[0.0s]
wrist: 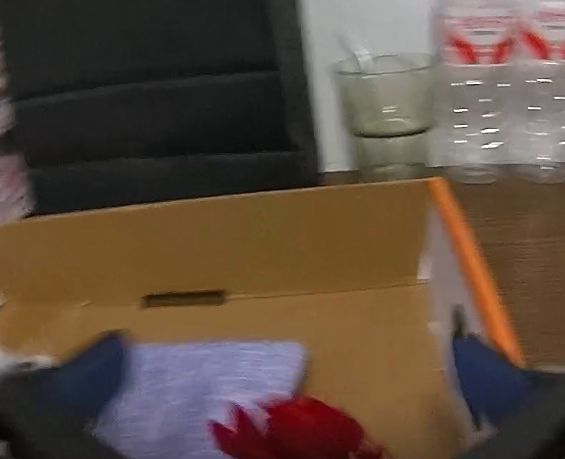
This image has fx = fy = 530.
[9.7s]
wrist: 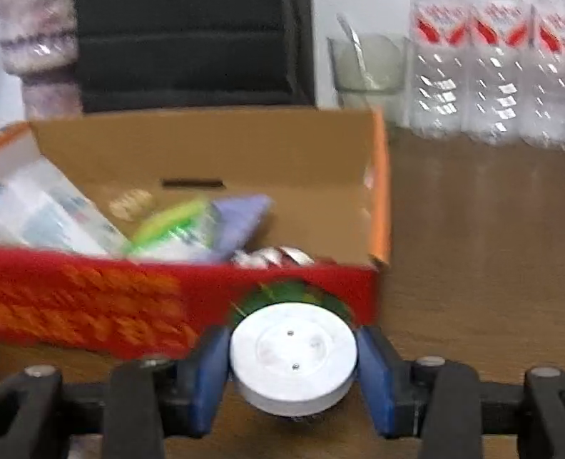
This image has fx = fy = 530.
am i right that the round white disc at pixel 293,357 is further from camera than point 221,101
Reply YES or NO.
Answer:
NO
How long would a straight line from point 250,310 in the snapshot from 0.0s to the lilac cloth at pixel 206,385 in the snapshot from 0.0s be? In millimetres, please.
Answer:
Somewhere around 90 mm.
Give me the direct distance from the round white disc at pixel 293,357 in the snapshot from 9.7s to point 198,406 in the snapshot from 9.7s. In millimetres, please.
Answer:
Around 37 mm.
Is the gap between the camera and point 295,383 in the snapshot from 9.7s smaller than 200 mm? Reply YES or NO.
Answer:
YES
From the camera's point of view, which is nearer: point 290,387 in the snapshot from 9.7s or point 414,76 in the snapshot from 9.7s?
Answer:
The closer one is point 290,387 in the snapshot from 9.7s.
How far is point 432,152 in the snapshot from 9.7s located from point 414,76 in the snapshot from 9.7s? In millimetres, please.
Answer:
Straight line: 86 mm.
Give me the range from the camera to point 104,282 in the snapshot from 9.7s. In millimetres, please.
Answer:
It's 242 mm away.
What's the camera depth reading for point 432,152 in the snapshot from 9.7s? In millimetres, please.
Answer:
About 529 mm.
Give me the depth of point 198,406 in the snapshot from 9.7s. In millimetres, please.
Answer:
About 93 mm from the camera.
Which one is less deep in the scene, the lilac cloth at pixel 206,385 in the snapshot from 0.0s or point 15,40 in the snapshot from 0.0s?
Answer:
The lilac cloth at pixel 206,385 in the snapshot from 0.0s, I think.
